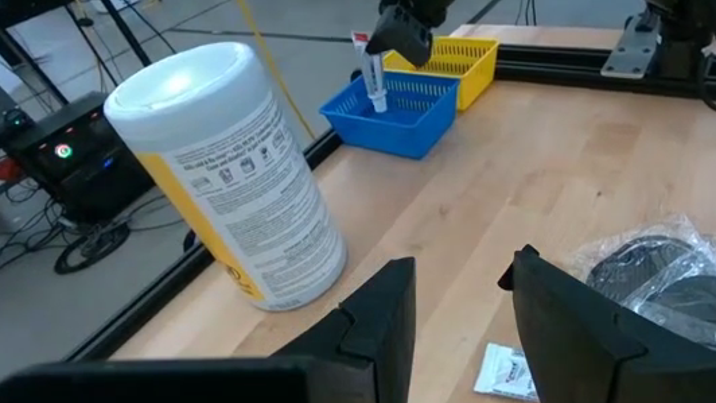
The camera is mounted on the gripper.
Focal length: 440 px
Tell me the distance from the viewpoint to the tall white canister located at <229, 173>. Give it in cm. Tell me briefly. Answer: It's about 30.2 cm away.
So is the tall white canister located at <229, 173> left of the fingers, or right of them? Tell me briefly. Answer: Left!
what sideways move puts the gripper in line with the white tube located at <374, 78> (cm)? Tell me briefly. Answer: About 6.7 cm to the left.
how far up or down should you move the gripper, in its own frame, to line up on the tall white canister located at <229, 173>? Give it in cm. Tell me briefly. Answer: It's 3.6 cm down.
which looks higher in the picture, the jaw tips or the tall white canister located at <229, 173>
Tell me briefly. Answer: In the picture, the tall white canister located at <229, 173> appears higher than the jaw tips.
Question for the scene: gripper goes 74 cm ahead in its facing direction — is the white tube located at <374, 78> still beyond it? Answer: no
